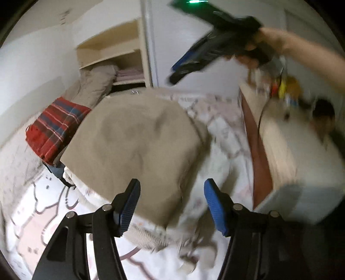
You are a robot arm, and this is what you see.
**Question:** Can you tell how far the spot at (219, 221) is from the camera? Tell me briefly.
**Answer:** Relative to the camera, the spot at (219, 221) sits at a depth of 74 mm.

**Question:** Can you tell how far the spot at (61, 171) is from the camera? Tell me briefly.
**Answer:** Relative to the camera, the spot at (61, 171) sits at a depth of 292 mm.

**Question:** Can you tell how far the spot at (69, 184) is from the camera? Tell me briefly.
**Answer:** Relative to the camera, the spot at (69, 184) sits at a depth of 326 mm.

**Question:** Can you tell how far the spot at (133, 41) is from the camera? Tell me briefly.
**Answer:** Relative to the camera, the spot at (133, 41) sits at a depth of 883 mm.

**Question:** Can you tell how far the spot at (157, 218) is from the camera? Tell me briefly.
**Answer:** Relative to the camera, the spot at (157, 218) sits at a depth of 141 mm.

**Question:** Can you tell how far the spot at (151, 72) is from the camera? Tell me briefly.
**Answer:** Relative to the camera, the spot at (151, 72) sits at a depth of 813 mm.

